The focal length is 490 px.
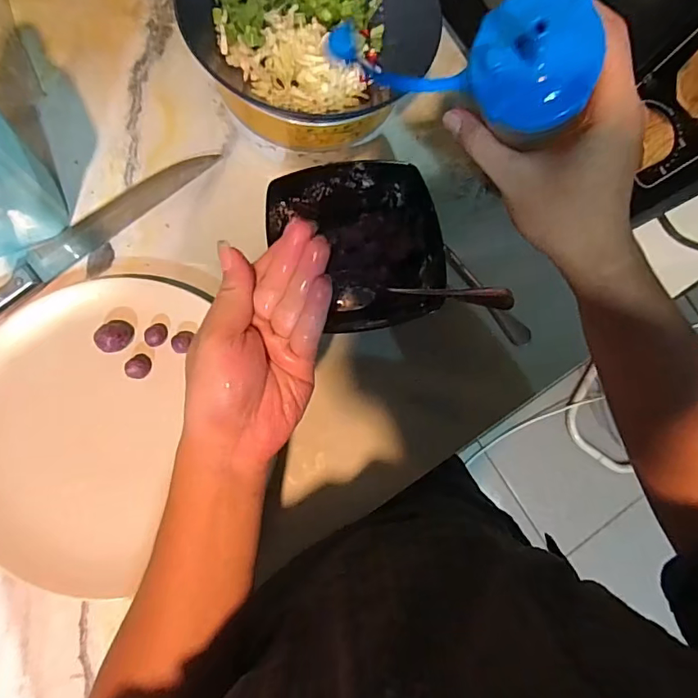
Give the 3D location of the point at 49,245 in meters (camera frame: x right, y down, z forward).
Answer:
(-0.260, -0.090, 0.424)

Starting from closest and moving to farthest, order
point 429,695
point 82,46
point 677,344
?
point 429,695
point 677,344
point 82,46

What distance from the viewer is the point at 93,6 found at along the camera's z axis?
1.507 ft

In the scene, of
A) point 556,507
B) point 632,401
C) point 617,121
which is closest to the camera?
point 617,121

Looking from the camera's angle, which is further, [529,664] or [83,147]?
[83,147]

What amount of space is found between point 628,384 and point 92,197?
1.504ft

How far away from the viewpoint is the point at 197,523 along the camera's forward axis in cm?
28.7

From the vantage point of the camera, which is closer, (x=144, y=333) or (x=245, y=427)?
(x=245, y=427)

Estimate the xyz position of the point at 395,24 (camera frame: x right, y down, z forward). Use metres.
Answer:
(0.038, -0.269, 0.404)

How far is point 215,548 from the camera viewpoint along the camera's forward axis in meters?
0.292

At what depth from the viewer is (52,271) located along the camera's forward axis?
16.51 inches

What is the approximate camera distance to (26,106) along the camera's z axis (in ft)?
1.434

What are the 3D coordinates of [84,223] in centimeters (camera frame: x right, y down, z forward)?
(-23.5, -11.2, 43.4)

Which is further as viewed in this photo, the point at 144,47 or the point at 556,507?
the point at 556,507

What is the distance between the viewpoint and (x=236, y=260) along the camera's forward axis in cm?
28.9

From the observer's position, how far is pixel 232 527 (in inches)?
11.56

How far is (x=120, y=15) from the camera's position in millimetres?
461

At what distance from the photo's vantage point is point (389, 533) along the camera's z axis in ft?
1.231

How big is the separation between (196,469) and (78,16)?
1.478ft

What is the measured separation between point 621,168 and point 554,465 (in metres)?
1.162

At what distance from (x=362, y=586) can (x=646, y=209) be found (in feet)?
1.171

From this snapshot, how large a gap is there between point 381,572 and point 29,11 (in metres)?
0.569

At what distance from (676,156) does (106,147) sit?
469 mm
